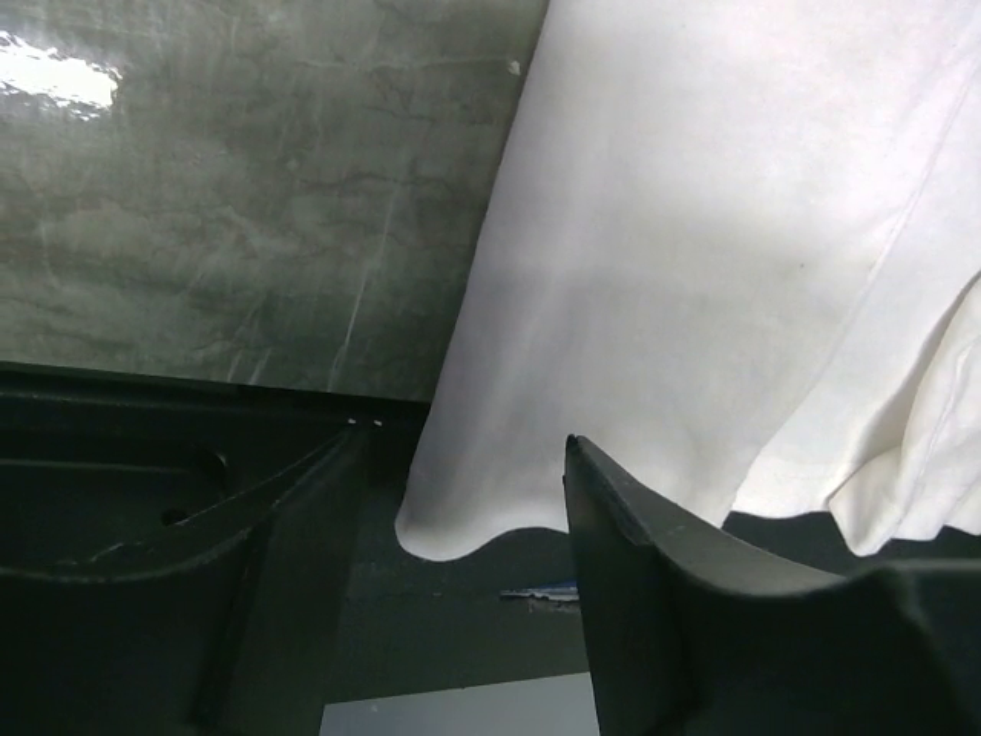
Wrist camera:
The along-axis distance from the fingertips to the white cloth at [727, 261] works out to 43 millimetres.
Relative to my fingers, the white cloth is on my right.
